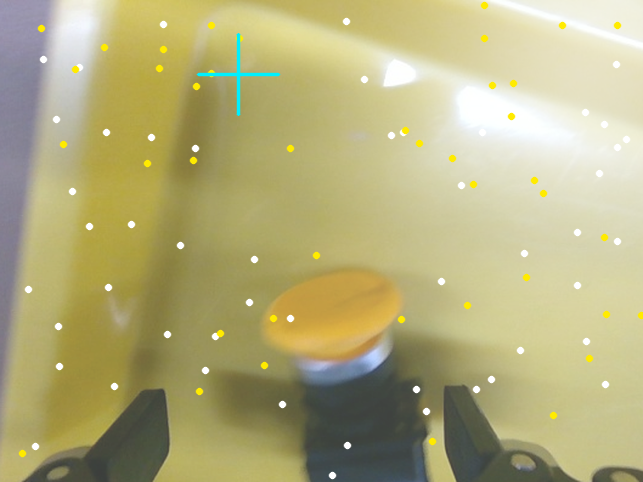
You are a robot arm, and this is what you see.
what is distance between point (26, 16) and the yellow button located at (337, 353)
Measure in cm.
13.4 cm
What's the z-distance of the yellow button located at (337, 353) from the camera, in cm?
12.4 cm
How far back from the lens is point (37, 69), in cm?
14.3 cm
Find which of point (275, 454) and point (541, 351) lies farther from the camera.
Point (275, 454)
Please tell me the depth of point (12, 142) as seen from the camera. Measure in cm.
15.0 cm
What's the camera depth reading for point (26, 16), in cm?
13.9 cm
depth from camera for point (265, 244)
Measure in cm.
14.9 cm
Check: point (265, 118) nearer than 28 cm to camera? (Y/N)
Y
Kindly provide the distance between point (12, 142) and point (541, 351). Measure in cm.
18.1 cm
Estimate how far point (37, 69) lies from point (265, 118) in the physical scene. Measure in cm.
7.2 cm
